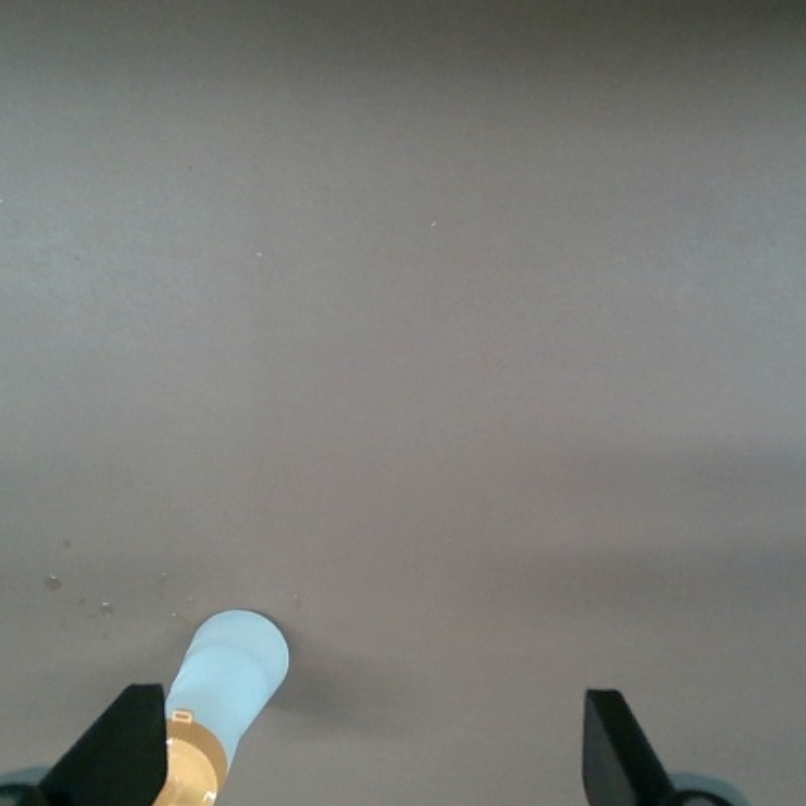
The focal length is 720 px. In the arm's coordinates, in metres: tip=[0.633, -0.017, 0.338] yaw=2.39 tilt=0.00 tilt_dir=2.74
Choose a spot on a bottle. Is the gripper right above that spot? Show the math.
Bottle: pixel (224, 703)
Going straight down, the gripper lands at: (406, 476)
Offset right in the image ≈ -0.104 m
Offset up in the image ≈ -0.114 m
Image right, in the arm's axes = (cos(yaw), sin(yaw)) = (cos(2.39), sin(2.39)) = (-0.731, 0.683)
Image up, in the arm's axes = (-sin(yaw), cos(yaw)) = (-0.683, -0.731)
Move = offset right · image right + offset up · image up = -0.104 · (-0.731, 0.683) + (-0.114) · (-0.683, -0.731) = (0.154, 0.012) m
New position = tip + move = (0.633, -0.017) + (0.154, 0.012) = (0.787, -0.005) m
Length of the move = √(0.154² + 0.012²) = 0.154 m
Lined up (within 0.02 m)? 0.154 ≥ 0.02, so no
